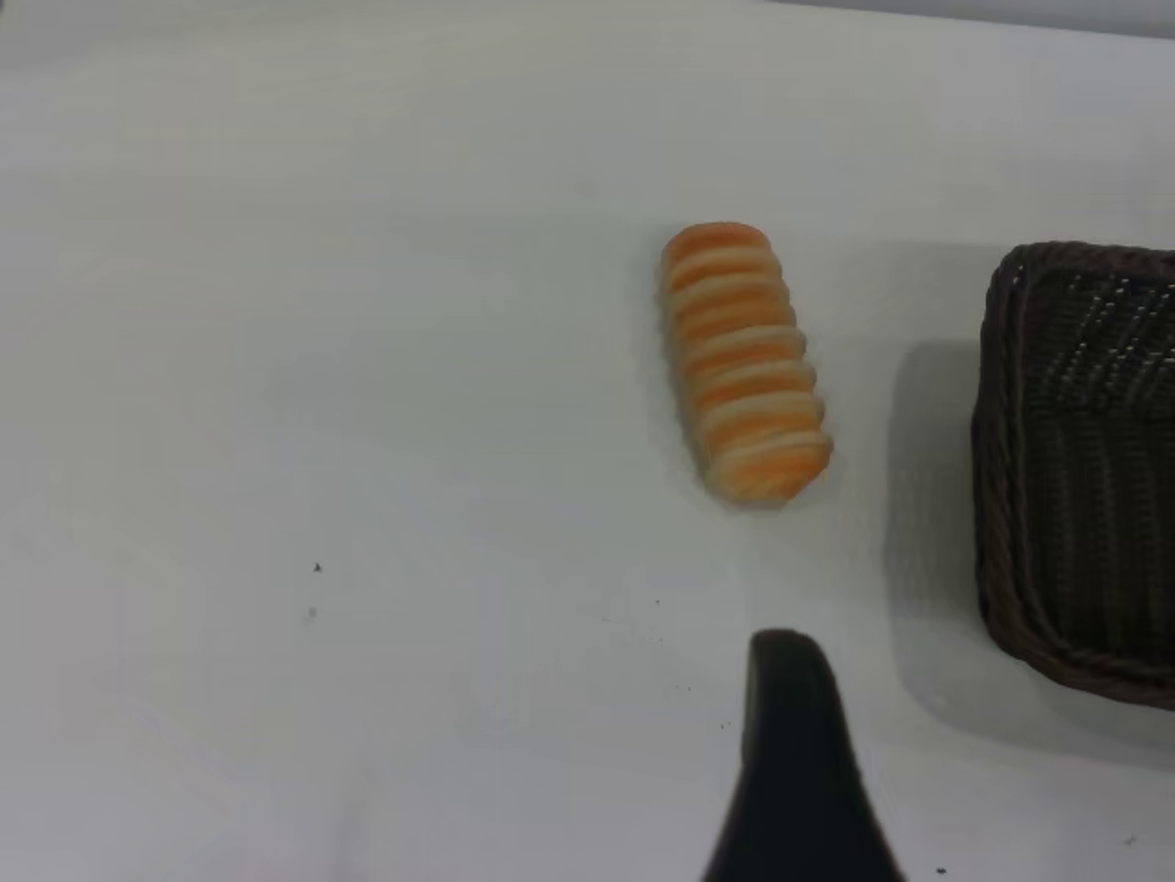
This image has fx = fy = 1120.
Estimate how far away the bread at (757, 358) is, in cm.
52.6
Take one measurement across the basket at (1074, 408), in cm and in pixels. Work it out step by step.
Physical span ≈ 19.0 cm
Edge pixels: (1073, 243), (1073, 686)
Apparent span = 686 − 243 = 443 px
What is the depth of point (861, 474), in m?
0.55
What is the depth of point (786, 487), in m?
0.51
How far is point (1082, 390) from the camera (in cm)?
55.2
